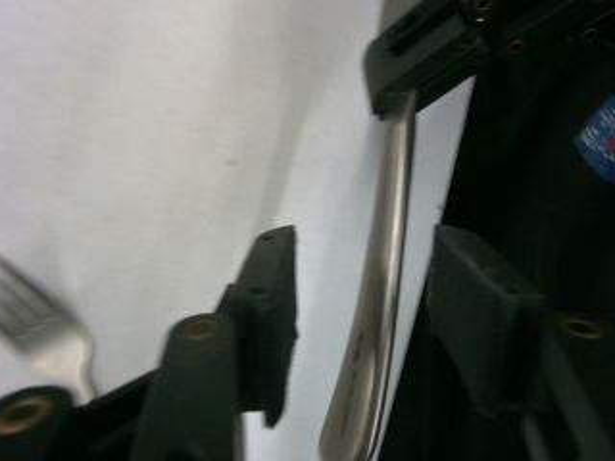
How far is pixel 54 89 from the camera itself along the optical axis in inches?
7.03

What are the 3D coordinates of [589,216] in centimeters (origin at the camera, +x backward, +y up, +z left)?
(-22.1, 0.8, -15.6)

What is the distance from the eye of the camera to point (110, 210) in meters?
0.178

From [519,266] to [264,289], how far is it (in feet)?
0.610

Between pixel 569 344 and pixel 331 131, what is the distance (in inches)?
5.88

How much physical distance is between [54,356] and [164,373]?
141 mm

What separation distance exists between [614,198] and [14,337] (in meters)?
0.297

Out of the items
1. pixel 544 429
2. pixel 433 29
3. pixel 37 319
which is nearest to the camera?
pixel 544 429

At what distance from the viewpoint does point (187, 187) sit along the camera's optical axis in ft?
0.601

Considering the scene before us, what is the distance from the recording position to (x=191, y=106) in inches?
7.32

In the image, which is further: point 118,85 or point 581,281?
point 581,281

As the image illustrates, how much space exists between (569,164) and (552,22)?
13.1cm

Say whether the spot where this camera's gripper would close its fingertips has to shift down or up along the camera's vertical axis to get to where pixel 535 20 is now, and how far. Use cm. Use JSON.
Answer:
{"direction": "up", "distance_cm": 7.1}

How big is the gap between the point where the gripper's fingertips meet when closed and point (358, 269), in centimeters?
8.1

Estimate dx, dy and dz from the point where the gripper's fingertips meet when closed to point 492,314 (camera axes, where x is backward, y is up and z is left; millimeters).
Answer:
(39, -8, -17)

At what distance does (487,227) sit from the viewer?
224 mm

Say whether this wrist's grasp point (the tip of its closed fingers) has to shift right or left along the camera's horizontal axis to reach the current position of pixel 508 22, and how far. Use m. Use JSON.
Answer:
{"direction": "right", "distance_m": 0.047}

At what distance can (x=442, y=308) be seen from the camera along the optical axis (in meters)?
0.093

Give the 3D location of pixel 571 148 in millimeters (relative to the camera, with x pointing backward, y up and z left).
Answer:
(-230, 47, -152)

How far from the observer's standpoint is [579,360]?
0.059 meters

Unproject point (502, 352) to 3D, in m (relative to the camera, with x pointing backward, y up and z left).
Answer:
(-0.071, -0.022, -0.034)

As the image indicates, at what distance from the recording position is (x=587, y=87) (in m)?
0.235

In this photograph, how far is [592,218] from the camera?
220 millimetres

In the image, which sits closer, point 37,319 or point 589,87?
point 37,319

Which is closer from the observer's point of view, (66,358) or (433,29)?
(433,29)

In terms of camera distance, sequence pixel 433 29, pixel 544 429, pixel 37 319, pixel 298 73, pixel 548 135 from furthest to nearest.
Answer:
pixel 548 135 > pixel 298 73 > pixel 37 319 > pixel 433 29 > pixel 544 429
